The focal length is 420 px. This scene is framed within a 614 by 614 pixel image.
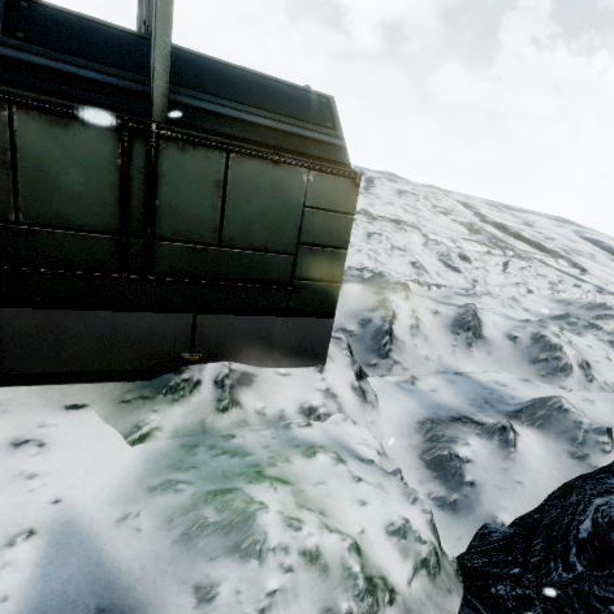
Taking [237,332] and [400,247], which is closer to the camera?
[237,332]

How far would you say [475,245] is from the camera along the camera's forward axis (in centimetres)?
1869

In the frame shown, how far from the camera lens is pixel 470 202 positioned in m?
34.9

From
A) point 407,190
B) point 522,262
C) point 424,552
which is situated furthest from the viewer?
point 407,190

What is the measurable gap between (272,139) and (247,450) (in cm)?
347

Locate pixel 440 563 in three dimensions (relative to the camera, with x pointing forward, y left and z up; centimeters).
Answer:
(333, -114, -220)

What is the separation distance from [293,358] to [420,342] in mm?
3175

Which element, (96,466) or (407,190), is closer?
(96,466)

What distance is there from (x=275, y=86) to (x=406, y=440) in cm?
476

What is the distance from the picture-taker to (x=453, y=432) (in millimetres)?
5074

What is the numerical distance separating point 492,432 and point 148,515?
390cm

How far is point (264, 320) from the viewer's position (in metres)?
5.23

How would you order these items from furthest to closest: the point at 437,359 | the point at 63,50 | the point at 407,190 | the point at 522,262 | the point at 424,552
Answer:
the point at 407,190 → the point at 522,262 → the point at 437,359 → the point at 63,50 → the point at 424,552

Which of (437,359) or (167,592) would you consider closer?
(167,592)

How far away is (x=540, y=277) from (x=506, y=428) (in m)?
13.5

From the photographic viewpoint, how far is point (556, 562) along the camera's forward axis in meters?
3.24

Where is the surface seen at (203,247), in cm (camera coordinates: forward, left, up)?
(469, 110, 63)

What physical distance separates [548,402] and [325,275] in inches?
143

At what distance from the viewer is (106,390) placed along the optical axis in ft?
15.9

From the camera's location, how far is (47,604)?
2.72 m

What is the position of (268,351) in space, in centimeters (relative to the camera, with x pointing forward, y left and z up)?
(539, 47, -59)

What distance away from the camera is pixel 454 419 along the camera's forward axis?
215 inches

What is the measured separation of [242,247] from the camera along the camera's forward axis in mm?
4844
